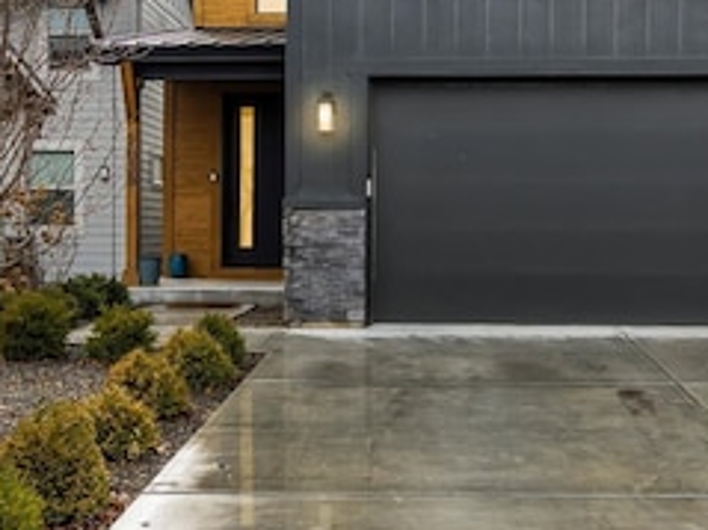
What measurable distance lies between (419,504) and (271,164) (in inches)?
399

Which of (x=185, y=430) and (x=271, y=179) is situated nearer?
(x=185, y=430)

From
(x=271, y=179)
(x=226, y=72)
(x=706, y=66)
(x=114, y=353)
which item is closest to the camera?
(x=114, y=353)

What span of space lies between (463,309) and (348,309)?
1.17m

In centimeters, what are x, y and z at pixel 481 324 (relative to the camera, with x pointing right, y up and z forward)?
(130, -59, 932)

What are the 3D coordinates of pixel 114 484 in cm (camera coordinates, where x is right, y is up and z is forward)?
(-111, -102, 444)

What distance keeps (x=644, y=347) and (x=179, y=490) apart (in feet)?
16.6

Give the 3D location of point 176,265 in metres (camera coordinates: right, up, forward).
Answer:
(-2.58, 0.01, 13.76)

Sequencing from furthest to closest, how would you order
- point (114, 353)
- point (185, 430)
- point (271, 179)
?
point (271, 179), point (114, 353), point (185, 430)

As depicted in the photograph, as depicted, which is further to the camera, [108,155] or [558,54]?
[108,155]

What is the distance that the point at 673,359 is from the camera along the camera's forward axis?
7.51 meters

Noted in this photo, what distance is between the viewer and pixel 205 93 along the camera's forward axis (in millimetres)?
13752

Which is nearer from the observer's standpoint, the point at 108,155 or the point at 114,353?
the point at 114,353

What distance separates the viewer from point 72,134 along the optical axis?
12.9 m

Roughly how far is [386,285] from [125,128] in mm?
5174

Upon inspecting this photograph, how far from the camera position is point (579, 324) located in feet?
30.3

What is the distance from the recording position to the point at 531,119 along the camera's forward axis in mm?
9166

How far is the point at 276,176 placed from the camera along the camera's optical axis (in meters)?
13.7

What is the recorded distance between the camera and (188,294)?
12470 mm

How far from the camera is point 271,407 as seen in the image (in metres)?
5.94

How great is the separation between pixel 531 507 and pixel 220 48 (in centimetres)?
801

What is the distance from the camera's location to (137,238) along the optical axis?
43.1 feet

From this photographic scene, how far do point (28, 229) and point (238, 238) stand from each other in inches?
262
